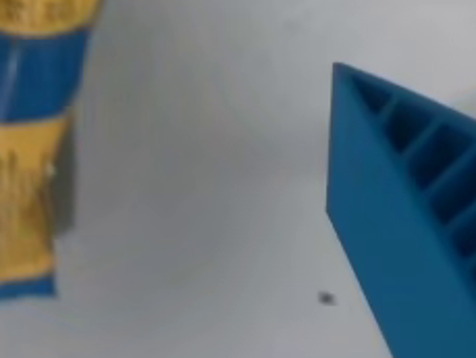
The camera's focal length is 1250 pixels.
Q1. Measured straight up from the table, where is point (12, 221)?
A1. 3.1 centimetres

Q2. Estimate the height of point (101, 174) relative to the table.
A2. 0.0 centimetres

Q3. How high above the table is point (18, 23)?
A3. 3.5 centimetres

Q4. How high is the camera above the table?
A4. 27.6 centimetres

